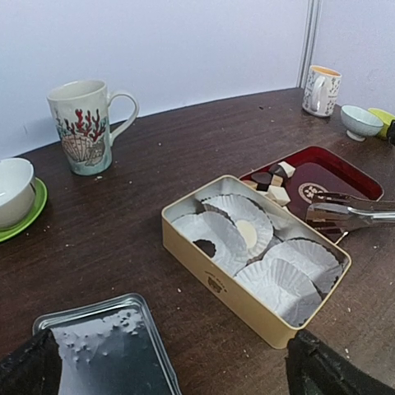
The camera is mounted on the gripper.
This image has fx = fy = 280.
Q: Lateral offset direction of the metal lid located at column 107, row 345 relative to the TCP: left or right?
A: Looks like left.
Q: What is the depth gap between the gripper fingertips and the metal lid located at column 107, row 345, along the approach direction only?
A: Around 9.7cm to go.
